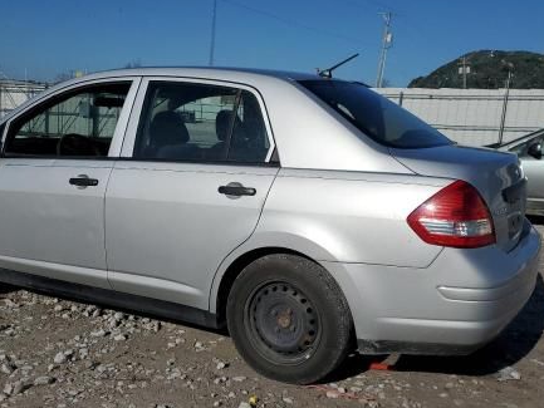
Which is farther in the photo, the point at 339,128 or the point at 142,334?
the point at 142,334

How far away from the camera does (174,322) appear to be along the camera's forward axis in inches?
178

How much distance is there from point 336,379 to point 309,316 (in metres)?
0.47

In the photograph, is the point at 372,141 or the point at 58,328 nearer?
the point at 372,141

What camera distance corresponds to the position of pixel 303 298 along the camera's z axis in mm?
3455

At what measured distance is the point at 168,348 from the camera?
13.3ft

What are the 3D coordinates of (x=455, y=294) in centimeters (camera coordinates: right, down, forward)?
(88, 44, 313)

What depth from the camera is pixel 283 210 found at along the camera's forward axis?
11.1 ft

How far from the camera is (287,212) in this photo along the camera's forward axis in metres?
3.37

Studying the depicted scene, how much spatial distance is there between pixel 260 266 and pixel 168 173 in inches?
30.9

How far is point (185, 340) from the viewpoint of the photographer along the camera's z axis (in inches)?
165

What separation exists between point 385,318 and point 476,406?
29.3 inches

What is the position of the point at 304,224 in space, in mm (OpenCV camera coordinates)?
(167, 104, 3328)

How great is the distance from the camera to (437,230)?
311 cm

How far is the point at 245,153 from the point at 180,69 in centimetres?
81

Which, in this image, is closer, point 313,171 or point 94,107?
point 313,171

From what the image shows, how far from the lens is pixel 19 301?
4821 mm

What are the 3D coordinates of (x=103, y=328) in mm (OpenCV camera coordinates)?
(-1139, 841, 4328)

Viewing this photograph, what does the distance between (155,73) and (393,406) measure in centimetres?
243

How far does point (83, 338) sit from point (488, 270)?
254 centimetres

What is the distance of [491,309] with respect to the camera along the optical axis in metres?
3.19
